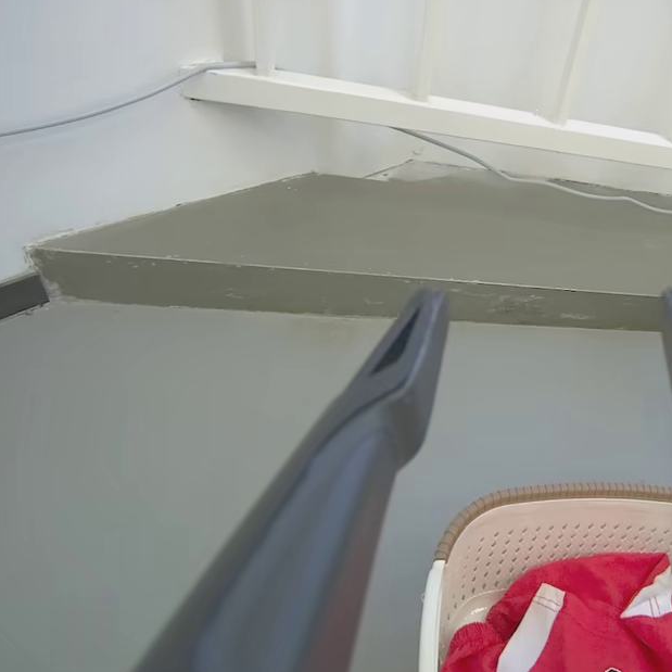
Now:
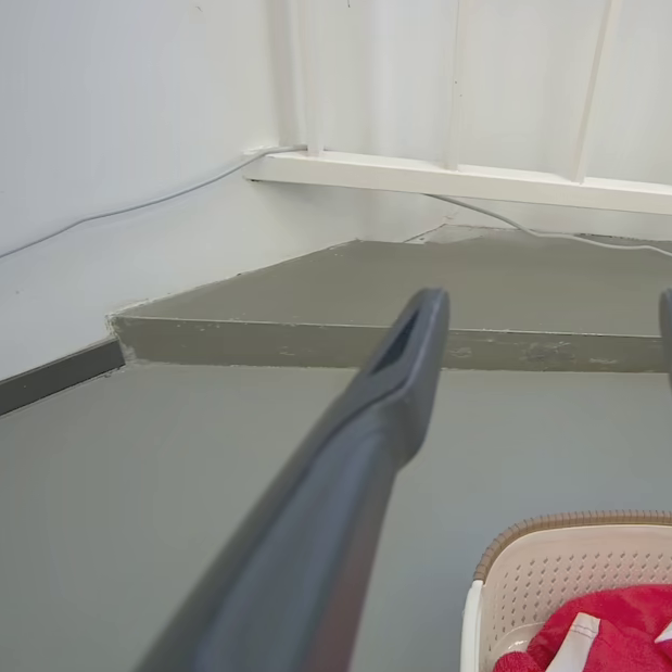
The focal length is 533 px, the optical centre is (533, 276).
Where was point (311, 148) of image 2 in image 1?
[260, 66]
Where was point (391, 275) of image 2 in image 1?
[351, 214]
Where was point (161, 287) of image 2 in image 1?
[87, 216]
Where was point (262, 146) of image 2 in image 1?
[202, 60]
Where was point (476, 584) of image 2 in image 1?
[437, 564]
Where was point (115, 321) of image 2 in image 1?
[34, 254]
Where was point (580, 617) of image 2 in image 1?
[544, 588]
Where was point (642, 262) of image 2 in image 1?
[619, 213]
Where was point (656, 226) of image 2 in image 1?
[635, 176]
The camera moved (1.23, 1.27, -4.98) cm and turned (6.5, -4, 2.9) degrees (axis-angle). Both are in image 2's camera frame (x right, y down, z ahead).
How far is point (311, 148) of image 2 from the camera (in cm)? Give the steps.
Match in image 1: (260, 66)
Lens distortion: small
With the camera's turn undone = (260, 66) rotated by (-6.5, 4, -2.9) degrees = (306, 151)
Shift in x = 306 - 311 = -5 px, too small to triangulate
Depth ≈ 73.3 cm
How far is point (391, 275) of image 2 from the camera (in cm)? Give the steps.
Match in image 1: (351, 214)
Lens distortion: small
With the camera's turn undone = (351, 214) rotated by (-6.5, 4, -2.9) degrees = (391, 283)
Shift in y = 283 - 275 = 8 px, too small to triangulate
Depth ≈ 84.7 cm
